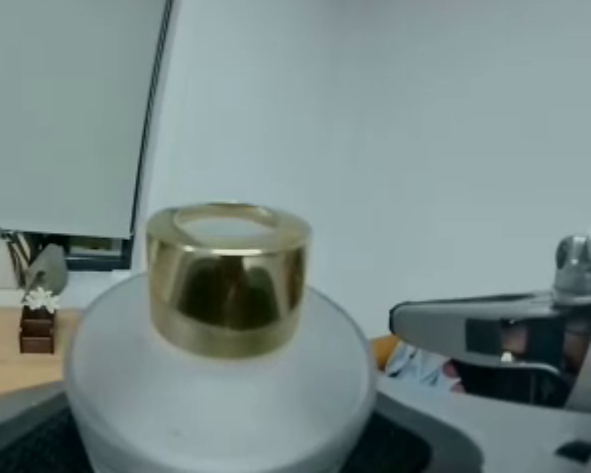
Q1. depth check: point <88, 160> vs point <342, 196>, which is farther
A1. point <342, 196>

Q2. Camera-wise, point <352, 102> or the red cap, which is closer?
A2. No red cap visible

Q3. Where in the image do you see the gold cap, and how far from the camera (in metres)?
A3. <228, 294>, 0.07 metres

